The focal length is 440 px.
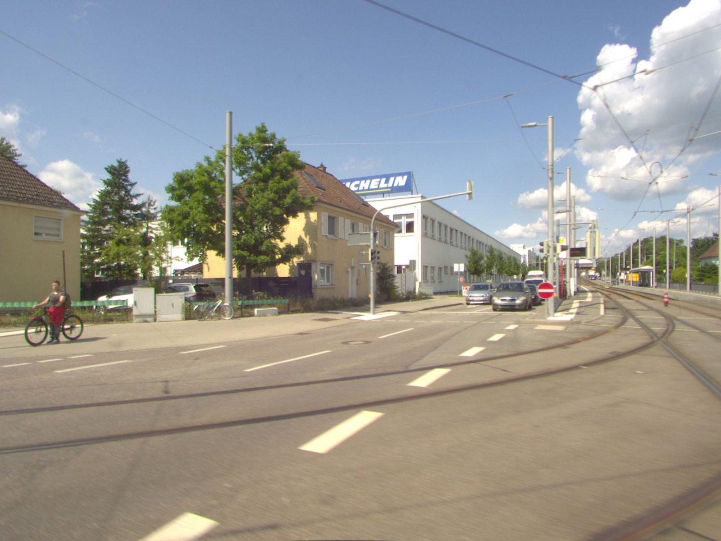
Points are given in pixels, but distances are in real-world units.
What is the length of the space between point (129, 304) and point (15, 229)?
9.90 metres

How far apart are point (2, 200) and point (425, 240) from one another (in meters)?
35.9

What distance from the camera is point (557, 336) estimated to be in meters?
12.8

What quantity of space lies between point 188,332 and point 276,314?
6.16 m

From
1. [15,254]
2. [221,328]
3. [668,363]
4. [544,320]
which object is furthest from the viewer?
[15,254]

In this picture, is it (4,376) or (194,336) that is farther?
(194,336)

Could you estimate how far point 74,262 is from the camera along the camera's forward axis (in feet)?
92.3

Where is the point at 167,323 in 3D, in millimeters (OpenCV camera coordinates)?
(-7829, 2050, 17502)

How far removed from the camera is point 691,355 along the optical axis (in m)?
9.43

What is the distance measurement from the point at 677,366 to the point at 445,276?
156 ft

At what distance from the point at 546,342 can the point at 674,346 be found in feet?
9.04

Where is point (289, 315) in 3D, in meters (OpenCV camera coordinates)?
(-3.43, 2.09, 21.06)

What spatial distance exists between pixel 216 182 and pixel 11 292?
14.5 metres

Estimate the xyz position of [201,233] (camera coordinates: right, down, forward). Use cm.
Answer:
(-802, -181, 2196)

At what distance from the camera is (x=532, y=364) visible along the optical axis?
27.1ft

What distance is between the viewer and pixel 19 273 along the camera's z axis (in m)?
25.1

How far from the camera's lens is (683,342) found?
11.4 metres

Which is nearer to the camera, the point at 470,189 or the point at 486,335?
the point at 486,335

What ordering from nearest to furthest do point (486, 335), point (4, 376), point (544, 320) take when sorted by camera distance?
point (4, 376)
point (486, 335)
point (544, 320)

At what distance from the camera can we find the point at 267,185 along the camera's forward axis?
21271 millimetres

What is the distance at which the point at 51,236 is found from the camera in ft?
88.6

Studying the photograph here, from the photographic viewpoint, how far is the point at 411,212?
46.7 metres

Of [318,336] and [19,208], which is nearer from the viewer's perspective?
[318,336]
